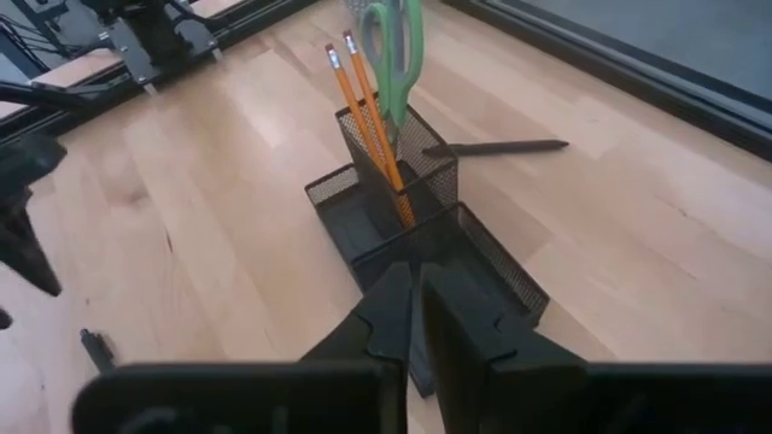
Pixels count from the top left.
range to the pencil at (408,216) from gripper tips:
8in
fingertips to the green scissors at (398,77):
9in
